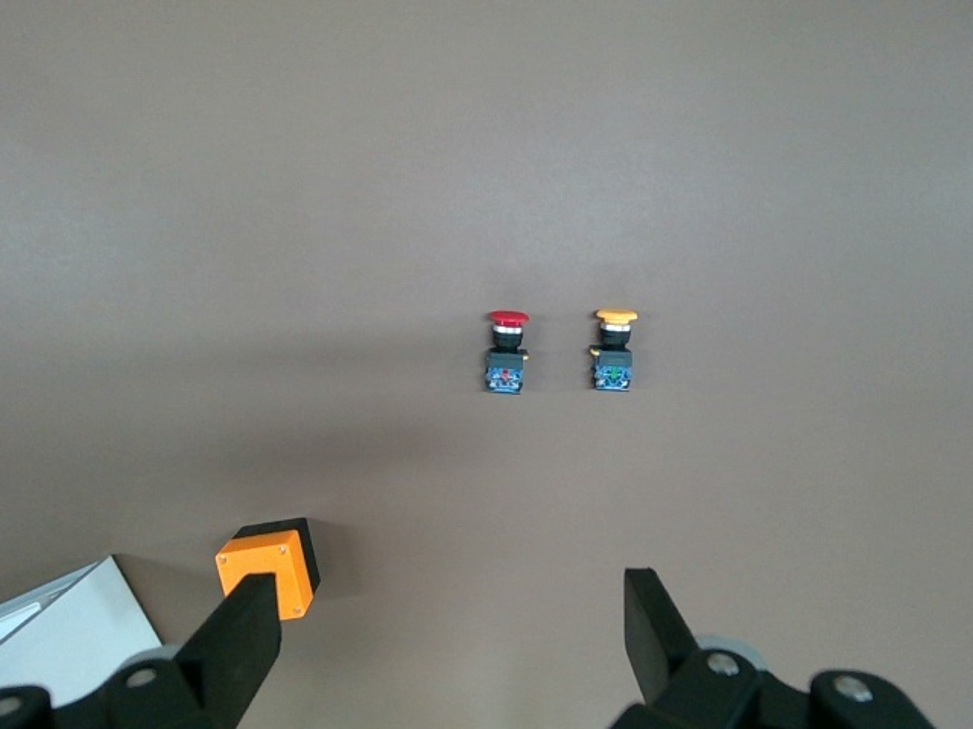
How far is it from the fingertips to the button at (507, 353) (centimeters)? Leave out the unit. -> 41.1
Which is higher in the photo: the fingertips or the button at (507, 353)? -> the button at (507, 353)
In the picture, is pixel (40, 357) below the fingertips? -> no
